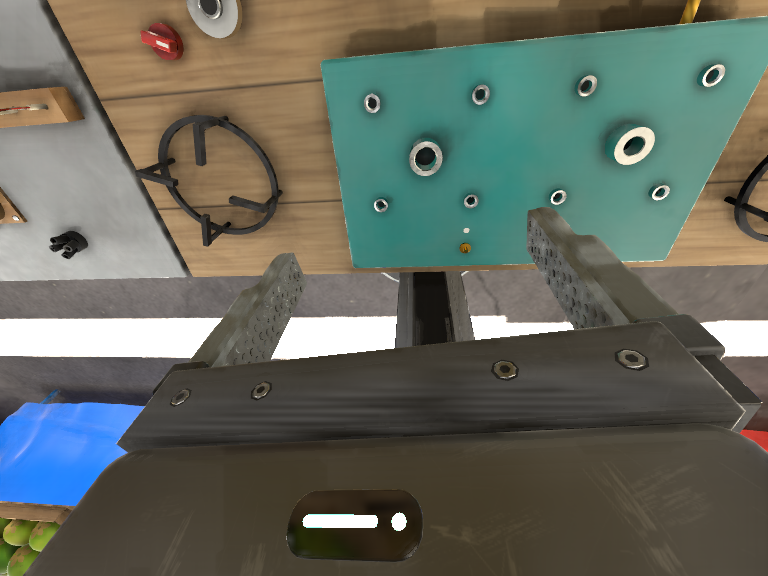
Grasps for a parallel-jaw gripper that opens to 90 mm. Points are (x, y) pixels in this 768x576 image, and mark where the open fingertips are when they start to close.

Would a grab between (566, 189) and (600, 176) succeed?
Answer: No

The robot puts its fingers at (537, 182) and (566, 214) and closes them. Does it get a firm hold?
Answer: Yes

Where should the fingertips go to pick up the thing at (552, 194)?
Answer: [[543, 206], [570, 182]]

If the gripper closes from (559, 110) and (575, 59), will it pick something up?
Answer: No

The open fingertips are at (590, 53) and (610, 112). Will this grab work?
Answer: No

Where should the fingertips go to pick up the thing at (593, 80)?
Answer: [[566, 100], [602, 69]]

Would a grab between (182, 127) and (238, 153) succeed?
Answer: No

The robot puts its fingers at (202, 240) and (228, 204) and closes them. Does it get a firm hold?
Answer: Yes

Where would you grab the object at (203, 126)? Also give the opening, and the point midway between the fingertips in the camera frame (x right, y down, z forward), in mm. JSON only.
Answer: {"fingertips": [[198, 108], [221, 169]], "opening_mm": 74, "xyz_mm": [-230, -195, 411]}

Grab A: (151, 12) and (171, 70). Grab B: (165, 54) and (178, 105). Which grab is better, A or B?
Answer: A

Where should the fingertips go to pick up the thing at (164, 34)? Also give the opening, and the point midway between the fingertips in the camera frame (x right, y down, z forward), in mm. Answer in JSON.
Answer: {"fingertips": [[158, 12], [174, 70]], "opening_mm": 57, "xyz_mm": [-269, -304, 384]}

